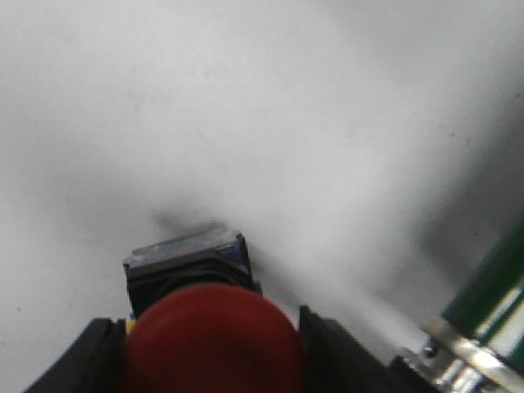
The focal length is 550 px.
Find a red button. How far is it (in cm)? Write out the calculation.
Location: (212, 366)
Opposite edges: (121, 377), (303, 377)
Size in the image = 303 - 121 = 182 px
Physical size ≈ 3.8 cm
Distance from the camera = focal length · physical size / size in the image = 550 · 3.8 / 182 = 11.5 cm
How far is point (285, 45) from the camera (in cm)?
18.4
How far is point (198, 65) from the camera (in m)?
0.182
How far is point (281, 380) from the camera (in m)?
0.115
